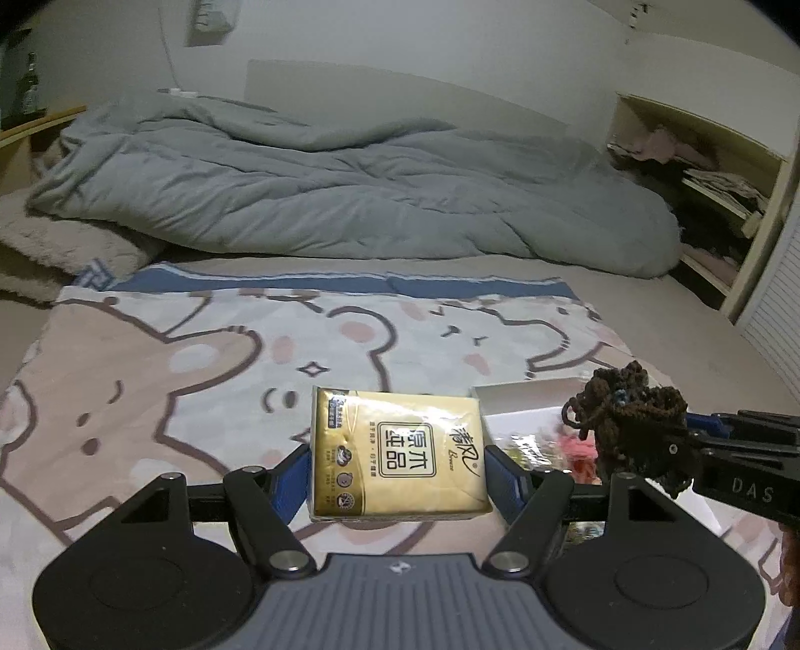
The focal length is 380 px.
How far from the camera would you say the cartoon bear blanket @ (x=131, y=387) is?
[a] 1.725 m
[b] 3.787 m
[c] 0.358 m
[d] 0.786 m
c
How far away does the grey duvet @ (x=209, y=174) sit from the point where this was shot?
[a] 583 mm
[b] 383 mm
a
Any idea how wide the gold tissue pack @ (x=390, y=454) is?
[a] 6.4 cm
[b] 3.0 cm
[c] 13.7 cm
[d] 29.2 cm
a
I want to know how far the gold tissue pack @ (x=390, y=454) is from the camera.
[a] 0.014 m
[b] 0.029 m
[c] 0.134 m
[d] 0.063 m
c
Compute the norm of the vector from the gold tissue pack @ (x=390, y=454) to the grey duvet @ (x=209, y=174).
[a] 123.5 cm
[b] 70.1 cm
b
